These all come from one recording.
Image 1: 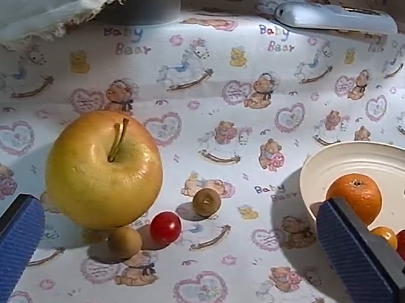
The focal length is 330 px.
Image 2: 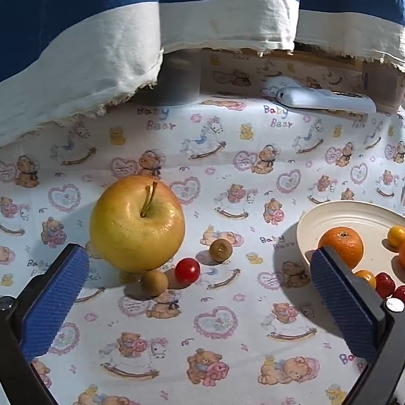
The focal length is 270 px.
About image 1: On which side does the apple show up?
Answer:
left
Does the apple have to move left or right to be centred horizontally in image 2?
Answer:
right
